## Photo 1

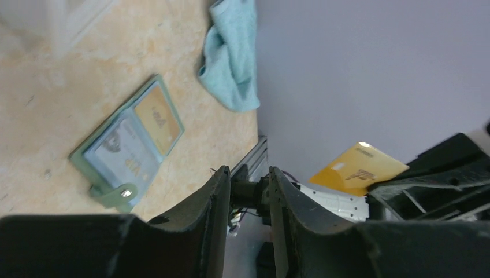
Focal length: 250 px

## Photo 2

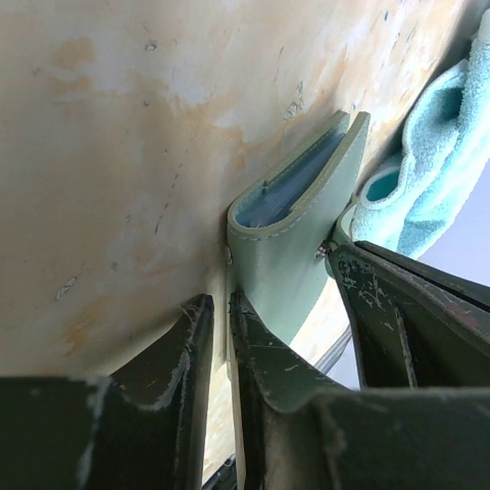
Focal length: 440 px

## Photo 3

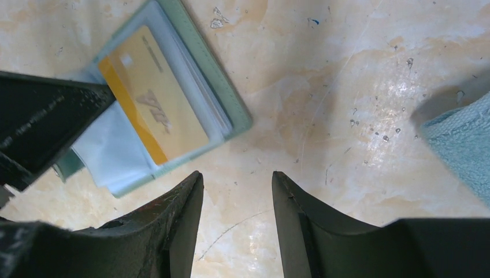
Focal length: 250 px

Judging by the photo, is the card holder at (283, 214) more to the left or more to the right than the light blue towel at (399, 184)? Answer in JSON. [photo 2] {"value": "left"}
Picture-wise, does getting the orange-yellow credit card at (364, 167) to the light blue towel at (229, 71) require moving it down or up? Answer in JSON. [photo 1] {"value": "up"}
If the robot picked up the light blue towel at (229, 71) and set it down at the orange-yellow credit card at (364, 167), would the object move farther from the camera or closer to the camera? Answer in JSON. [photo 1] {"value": "closer"}
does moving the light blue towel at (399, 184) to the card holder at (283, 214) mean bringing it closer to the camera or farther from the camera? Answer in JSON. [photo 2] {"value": "closer"}
